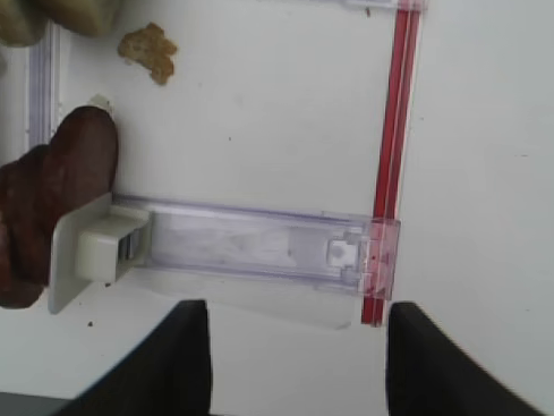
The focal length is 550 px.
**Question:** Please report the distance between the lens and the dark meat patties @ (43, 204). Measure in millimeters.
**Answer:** approximately 212 mm

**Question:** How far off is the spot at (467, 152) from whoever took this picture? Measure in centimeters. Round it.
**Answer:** approximately 25 cm

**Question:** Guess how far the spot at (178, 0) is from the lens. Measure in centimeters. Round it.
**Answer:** approximately 25 cm

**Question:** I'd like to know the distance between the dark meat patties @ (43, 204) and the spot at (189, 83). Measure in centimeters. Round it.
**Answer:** approximately 8 cm

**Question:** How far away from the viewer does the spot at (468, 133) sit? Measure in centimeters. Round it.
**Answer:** approximately 25 cm

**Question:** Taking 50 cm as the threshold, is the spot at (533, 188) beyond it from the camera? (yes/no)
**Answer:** no

